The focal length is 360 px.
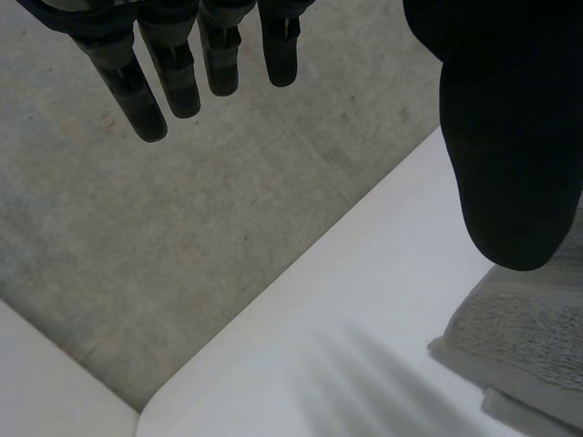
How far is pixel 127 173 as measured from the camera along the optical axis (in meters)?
0.616

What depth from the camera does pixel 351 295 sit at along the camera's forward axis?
1.487 feet

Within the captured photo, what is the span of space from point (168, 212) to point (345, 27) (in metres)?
0.496

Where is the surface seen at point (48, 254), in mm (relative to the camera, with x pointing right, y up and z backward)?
(-408, -55, -594)

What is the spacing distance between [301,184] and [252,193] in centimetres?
9.9

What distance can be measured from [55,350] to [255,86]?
570 mm

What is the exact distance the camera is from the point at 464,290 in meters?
0.327

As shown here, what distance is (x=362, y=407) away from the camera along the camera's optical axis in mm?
298

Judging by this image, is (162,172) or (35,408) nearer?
(35,408)

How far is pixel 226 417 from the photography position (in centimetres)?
42.5

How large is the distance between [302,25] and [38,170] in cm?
53.2

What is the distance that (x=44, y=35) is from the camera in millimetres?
565

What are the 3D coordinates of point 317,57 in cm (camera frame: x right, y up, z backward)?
(4.9, 31.8, -69.1)

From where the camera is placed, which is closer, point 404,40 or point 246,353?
point 246,353

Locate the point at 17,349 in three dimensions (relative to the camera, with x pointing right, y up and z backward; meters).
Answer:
(-0.406, -0.189, -0.524)

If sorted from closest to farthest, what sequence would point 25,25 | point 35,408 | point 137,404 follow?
point 35,408 < point 25,25 < point 137,404

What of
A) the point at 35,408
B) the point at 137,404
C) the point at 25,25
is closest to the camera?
the point at 35,408

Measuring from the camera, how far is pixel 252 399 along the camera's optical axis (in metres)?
0.417

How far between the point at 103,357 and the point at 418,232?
57.4 centimetres

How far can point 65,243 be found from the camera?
599mm

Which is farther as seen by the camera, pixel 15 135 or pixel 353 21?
pixel 353 21

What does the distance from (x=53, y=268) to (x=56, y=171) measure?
0.162 metres

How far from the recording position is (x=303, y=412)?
0.339 m
